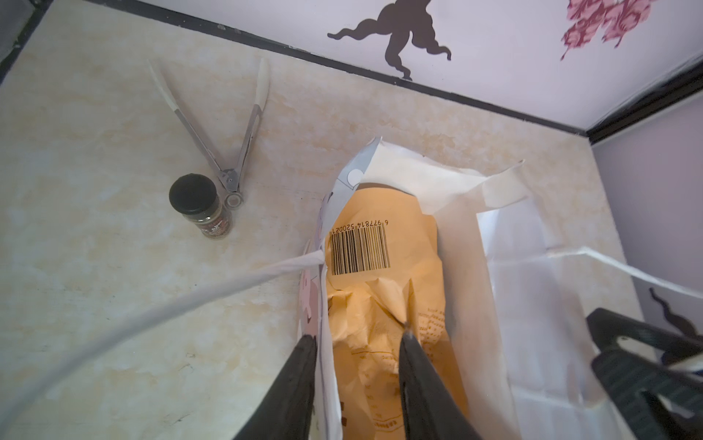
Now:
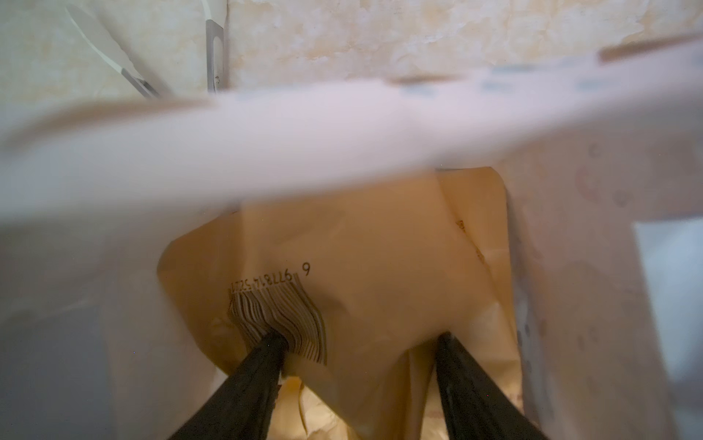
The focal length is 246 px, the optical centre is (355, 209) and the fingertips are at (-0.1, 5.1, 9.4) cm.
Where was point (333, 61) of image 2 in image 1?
[328, 153]
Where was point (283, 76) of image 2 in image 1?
[295, 151]
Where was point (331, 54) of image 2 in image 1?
[329, 149]
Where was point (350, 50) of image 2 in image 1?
[340, 150]
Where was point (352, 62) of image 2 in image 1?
[340, 156]
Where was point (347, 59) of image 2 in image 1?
[337, 154]
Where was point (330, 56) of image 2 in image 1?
[327, 149]
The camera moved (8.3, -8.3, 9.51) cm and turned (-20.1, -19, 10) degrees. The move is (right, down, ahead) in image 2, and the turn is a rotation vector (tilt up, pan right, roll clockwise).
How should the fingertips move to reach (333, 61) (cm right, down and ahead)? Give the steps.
In image 1: (328, 153)
Lens distortion: small
Corrected for the turn = (328, 153) rotated by (20.1, 19, -10) degrees = (394, 47)
Parallax in x = 394 - 333 = 61 px
Pixels from centre = 394 - 355 = 39 px
Depth = (focal length * move right - pixels from centre * move ahead) / parallax = (246 * 8.3 - 39 * 9.51) / 61 = (2041.8 - 370.89) / 61 = 1670.91 / 61 = 27.4 cm
Right of the camera: about -2.5 cm
Down from the camera: about -15.4 cm
From the fingertips = (right, down, depth) - fingertips = (-2.5, -15.4, 27.4) - (-0.1, 5.1, 9.4) = (-2.4, -20.5, 18.0) cm
Between the fingers? no
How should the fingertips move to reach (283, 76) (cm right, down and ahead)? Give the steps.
In image 1: (295, 151)
Lens distortion: small
Corrected for the turn = (295, 151) rotated by (20.1, 19, -10) degrees = (357, 57)
Parallax in x = 357 - 283 = 74 px
Pixels from centre = 357 - 355 = 2 px
Depth = (focal length * move right - pixels from centre * move ahead) / parallax = (246 * 8.3 - 2 * 9.51) / 74 = (2041.8 - 19.02) / 74 = 2022.78 / 74 = 27.3 cm
Right of the camera: about -8.0 cm
Down from the camera: about -13.9 cm
From the fingertips = (right, down, depth) - fingertips = (-8.0, -13.9, 27.3) - (-0.1, 5.1, 9.4) = (-7.9, -19.0, 17.9) cm
Between the fingers? no
